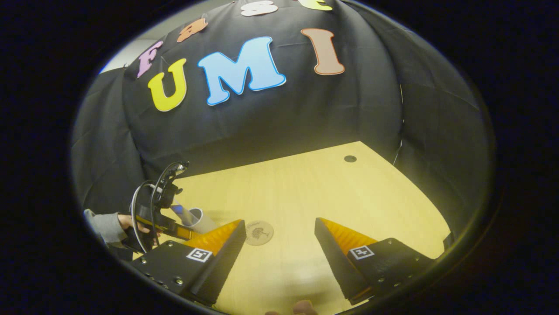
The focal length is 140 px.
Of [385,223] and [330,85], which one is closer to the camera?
[385,223]

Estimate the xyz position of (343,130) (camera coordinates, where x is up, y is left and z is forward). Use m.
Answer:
(0.164, -0.294, 0.589)

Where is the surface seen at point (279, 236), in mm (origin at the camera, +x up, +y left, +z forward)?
(-206, 3, 300)

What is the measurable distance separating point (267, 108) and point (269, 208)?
1.446ft

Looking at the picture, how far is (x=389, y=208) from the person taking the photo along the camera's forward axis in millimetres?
274

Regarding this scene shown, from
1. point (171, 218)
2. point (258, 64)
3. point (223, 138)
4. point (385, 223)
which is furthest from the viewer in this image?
point (223, 138)

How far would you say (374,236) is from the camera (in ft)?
0.743

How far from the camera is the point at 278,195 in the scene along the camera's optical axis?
0.449 meters

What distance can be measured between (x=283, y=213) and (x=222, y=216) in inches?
8.04

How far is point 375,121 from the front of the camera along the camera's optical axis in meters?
0.535

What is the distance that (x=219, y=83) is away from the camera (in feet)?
1.679

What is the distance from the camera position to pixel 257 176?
1.884 ft

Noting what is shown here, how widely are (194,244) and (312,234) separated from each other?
0.907ft

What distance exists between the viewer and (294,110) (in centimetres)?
55.3

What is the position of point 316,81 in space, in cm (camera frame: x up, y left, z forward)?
(37.7, -14.9, 48.0)

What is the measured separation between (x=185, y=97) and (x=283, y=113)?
1.743 feet

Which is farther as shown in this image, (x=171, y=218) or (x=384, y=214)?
(x=171, y=218)

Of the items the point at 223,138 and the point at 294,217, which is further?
the point at 223,138

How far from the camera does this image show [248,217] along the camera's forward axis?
387 mm

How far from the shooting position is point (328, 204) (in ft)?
1.174

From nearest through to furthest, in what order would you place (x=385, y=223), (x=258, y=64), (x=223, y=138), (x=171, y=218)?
(x=385, y=223) < (x=171, y=218) < (x=258, y=64) < (x=223, y=138)

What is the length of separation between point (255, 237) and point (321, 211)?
19.1 cm

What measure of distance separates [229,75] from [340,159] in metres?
0.637
